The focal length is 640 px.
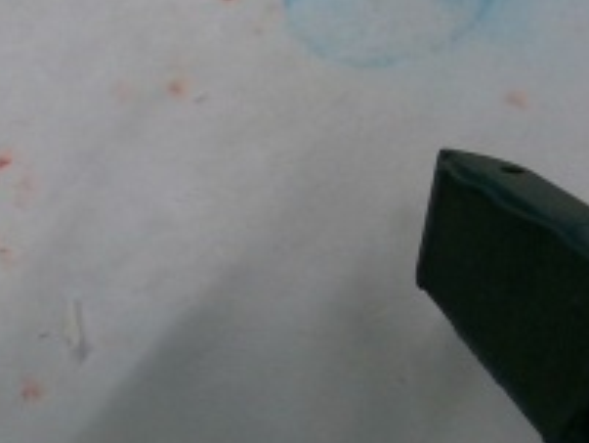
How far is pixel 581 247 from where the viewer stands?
7.8 cm

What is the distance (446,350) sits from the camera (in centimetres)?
11.4

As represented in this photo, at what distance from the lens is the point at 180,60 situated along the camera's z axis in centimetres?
15.2

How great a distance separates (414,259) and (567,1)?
0.07 metres

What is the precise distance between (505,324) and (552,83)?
65 mm

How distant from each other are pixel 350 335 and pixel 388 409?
0.045 feet

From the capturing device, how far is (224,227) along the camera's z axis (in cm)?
12.9

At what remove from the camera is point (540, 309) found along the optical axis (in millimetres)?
83

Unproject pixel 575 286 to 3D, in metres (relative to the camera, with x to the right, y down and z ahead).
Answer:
(0.031, 0.007, 0.078)

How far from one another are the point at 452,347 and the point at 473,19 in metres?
0.07

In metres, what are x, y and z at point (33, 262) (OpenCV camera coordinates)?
(-0.056, 0.009, 0.130)

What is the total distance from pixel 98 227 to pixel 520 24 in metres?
0.10

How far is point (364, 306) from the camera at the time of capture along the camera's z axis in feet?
0.39

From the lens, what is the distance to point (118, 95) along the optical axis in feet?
0.49

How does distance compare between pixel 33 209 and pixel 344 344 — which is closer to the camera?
pixel 344 344

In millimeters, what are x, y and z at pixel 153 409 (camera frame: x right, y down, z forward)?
(-26, 34, 113)

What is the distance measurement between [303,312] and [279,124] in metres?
0.04

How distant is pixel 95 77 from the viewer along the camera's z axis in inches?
6.02

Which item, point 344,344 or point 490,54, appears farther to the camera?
point 490,54

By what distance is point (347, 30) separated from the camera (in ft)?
0.49
